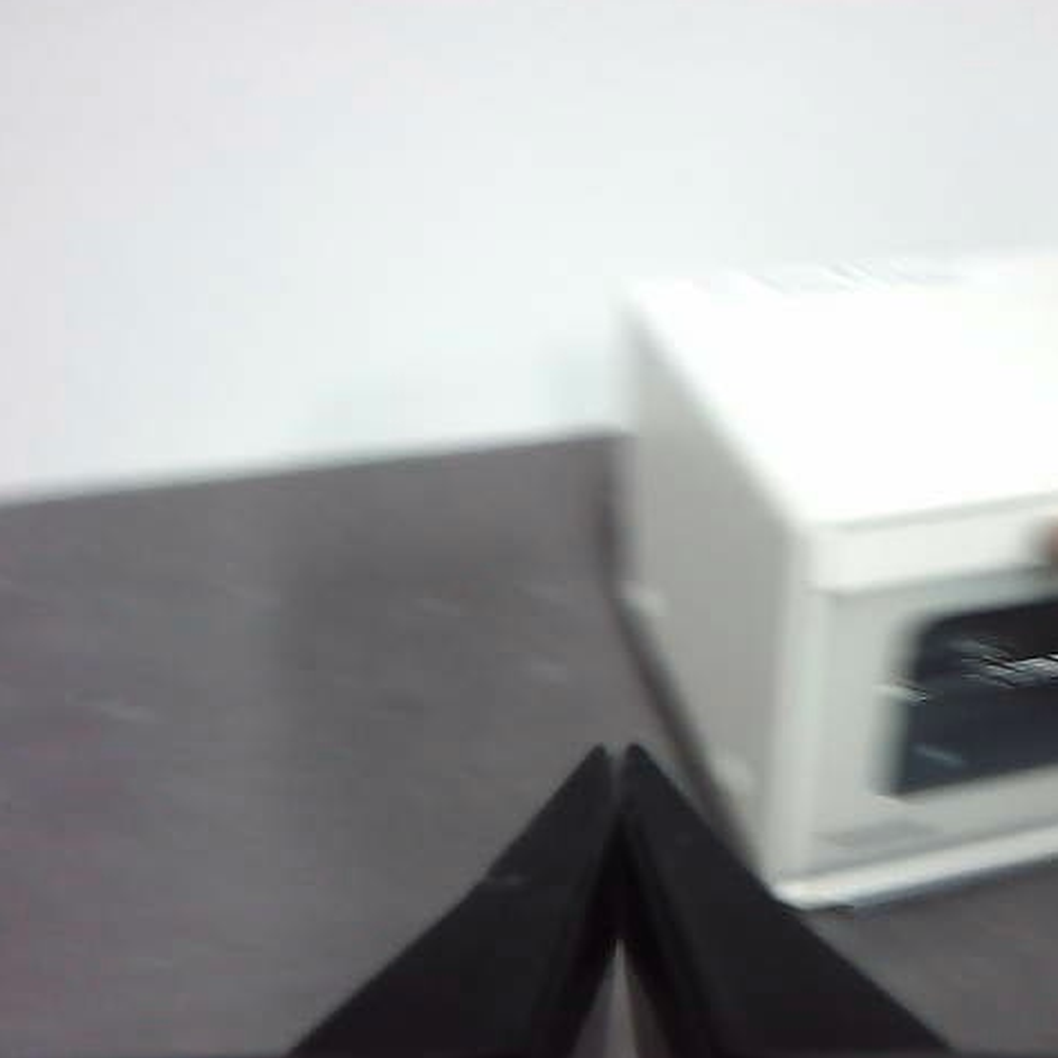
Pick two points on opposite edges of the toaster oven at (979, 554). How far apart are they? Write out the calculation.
Actual size: about 27.5 cm
Endpoints: (961, 258), (998, 867)
Size in the image = sqrt((998 - 961)^2 + (867 - 258)^2) = 610 px
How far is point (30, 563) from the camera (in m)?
0.641
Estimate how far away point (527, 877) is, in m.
0.090
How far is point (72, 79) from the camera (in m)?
0.589
